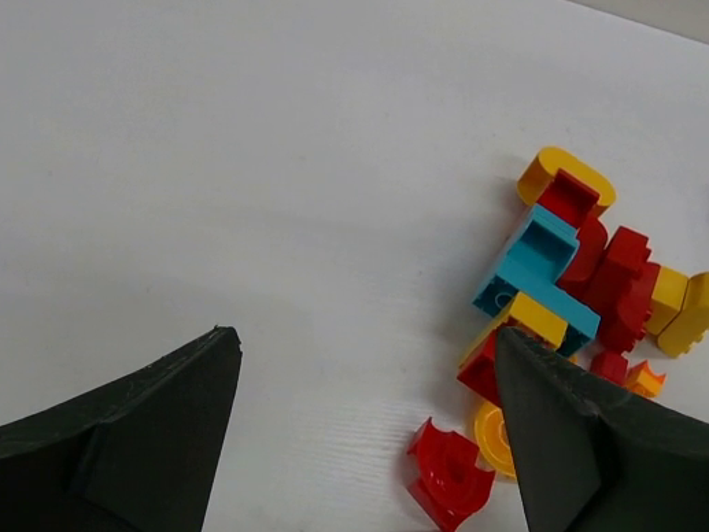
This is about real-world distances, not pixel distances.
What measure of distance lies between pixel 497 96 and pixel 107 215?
0.320m

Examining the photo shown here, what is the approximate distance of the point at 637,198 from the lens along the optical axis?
16.89 inches

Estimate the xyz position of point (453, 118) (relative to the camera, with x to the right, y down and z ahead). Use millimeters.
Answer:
(80, -118, 431)

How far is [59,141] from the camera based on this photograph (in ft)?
1.137

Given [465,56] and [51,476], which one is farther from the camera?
[465,56]

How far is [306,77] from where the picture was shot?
1.377 ft

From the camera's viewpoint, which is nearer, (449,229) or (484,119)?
(449,229)

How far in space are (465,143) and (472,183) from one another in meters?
0.040

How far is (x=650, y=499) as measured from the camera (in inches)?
2.36

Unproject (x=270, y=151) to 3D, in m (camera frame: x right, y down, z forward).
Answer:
(-0.057, -0.079, 0.376)

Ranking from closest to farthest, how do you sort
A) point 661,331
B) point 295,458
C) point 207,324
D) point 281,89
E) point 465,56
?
point 295,458, point 207,324, point 661,331, point 281,89, point 465,56

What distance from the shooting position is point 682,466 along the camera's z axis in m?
0.053

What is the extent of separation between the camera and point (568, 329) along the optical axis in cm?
28.3

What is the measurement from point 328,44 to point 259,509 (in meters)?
0.352

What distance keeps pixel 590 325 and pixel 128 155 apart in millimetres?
299

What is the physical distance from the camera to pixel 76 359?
283 millimetres

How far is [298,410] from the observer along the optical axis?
29.1 cm

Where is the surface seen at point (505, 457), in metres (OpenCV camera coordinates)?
(0.084, 0.107, 0.292)

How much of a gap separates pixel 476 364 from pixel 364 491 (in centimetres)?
8.9

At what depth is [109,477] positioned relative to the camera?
0.271ft

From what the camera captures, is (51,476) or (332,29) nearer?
(51,476)

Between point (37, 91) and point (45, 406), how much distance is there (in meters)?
0.213

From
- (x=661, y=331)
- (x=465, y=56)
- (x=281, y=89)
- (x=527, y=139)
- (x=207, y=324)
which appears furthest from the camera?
(x=465, y=56)
